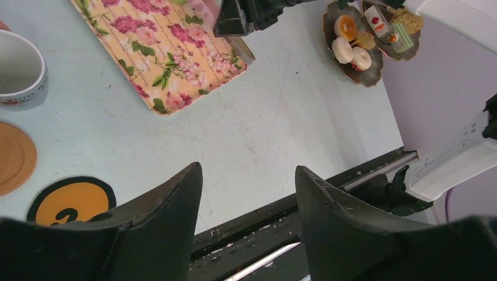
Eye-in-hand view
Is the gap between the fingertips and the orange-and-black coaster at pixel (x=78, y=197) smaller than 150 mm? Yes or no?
No.

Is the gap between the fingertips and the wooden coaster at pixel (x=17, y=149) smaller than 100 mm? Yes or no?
No.

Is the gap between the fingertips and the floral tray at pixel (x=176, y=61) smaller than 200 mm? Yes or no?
No.

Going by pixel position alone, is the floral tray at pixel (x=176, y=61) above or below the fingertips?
Above.

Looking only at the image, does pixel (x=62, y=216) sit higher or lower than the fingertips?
Lower.

